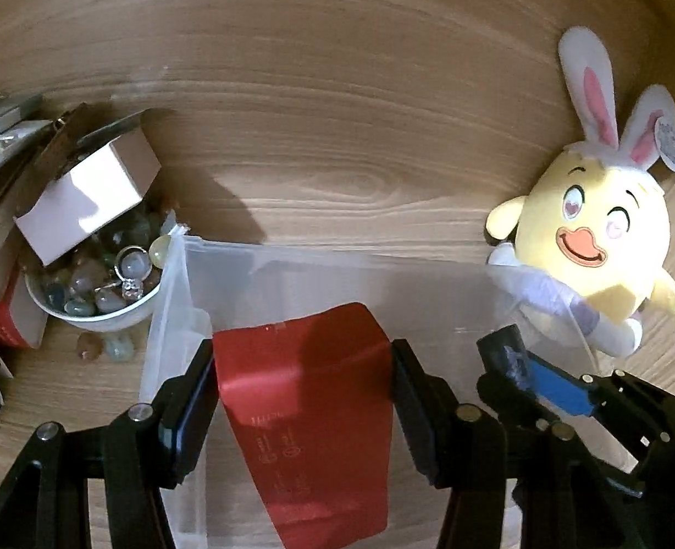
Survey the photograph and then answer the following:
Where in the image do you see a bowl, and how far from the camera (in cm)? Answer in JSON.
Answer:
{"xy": [97, 313], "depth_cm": 14.2}

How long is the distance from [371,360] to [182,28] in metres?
0.191

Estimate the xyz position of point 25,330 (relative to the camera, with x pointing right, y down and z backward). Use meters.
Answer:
(-0.183, 0.036, -0.135)

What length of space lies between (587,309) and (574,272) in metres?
0.034

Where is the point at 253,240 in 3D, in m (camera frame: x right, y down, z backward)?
(-0.068, -0.028, -0.270)

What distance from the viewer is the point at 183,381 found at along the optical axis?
0.085m

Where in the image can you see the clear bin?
(334, 258)

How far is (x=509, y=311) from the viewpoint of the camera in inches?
10.26

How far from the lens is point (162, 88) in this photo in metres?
0.160

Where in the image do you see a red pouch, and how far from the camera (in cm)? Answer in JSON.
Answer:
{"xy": [312, 451], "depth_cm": 10.3}

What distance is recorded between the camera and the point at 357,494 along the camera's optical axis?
0.393ft

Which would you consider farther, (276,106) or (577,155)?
(577,155)

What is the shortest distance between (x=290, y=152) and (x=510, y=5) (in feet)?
0.663

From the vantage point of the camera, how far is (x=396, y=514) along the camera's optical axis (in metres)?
0.161

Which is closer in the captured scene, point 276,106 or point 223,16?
point 223,16

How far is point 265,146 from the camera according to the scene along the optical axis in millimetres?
213

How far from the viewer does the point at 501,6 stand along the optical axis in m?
0.161

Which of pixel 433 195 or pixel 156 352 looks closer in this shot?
pixel 156 352

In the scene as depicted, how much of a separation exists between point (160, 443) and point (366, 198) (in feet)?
0.786

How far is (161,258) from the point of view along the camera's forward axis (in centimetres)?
16.7
